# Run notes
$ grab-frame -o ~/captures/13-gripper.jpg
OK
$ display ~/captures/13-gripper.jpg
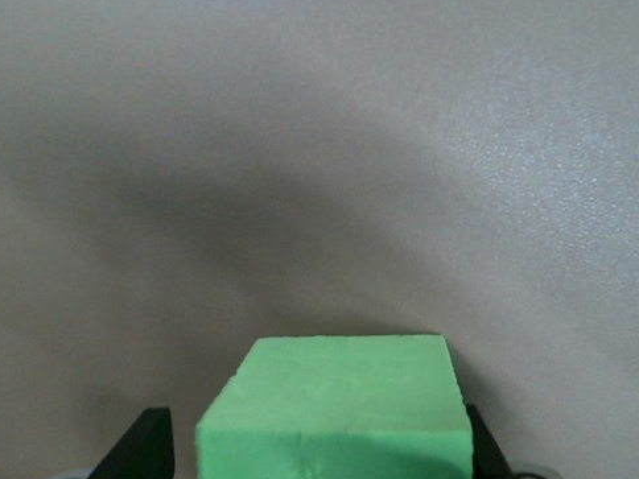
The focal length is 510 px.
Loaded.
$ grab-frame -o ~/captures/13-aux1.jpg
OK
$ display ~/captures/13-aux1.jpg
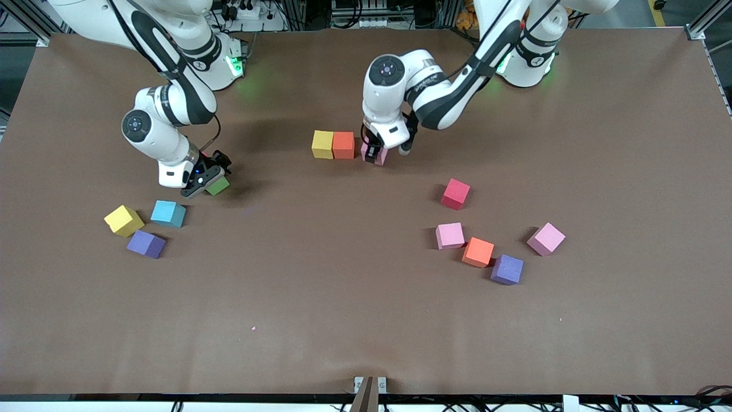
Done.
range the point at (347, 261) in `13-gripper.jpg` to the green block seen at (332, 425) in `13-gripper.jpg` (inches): 2
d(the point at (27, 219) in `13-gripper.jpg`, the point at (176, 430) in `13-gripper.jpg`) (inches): 3
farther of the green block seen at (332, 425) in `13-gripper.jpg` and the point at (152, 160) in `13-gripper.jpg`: point at (152, 160) in `13-gripper.jpg`
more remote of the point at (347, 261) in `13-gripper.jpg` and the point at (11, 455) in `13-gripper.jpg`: point at (11, 455) in `13-gripper.jpg`
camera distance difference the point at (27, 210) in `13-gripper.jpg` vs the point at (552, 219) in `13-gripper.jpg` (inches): 1
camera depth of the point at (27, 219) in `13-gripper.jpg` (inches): 7
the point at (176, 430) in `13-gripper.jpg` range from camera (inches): 7
